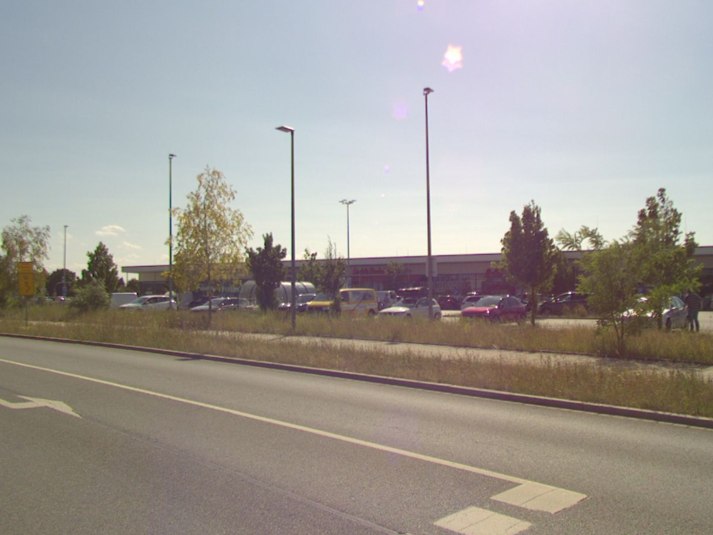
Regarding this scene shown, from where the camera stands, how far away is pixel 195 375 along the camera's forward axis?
1210 centimetres

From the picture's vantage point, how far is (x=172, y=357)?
15892 millimetres

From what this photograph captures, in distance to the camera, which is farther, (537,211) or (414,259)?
(414,259)

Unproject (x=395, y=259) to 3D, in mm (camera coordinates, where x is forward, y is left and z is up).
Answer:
(76128, -4724, 928)

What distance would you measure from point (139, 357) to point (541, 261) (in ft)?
49.2

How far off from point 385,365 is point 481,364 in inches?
83.5

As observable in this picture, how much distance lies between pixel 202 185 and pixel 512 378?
2162cm

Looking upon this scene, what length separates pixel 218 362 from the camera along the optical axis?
48.1 ft

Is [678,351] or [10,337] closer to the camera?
[678,351]

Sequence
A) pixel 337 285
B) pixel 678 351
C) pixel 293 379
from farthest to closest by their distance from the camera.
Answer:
1. pixel 337 285
2. pixel 678 351
3. pixel 293 379

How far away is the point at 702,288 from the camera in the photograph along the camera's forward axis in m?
14.6

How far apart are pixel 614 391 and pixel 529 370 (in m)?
2.44

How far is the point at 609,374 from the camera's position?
10.2 metres

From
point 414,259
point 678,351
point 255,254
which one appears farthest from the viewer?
point 414,259

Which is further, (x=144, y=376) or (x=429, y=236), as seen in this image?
(x=429, y=236)

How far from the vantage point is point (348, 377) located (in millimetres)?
11700

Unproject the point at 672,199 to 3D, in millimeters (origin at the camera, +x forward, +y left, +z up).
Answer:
(20356, -10260, 2129)

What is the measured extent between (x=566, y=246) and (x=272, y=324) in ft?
41.7

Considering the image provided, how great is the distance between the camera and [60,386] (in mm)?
9909

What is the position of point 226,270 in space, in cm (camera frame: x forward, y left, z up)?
(2938, 612, -11)

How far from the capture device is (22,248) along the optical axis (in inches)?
1531

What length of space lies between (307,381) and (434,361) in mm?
3178

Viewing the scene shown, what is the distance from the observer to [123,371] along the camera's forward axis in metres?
12.5
